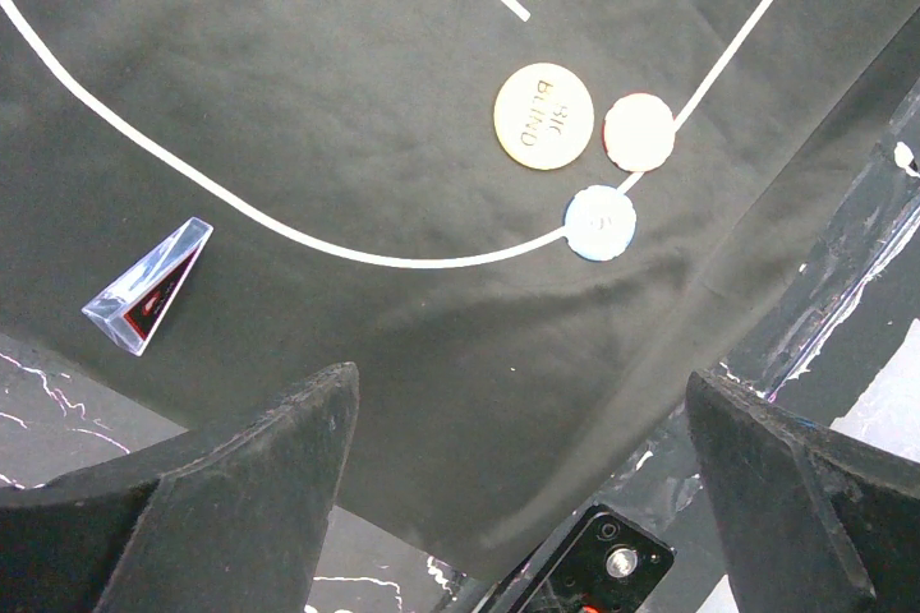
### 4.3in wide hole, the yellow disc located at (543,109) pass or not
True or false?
True

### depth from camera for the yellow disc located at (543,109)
275mm

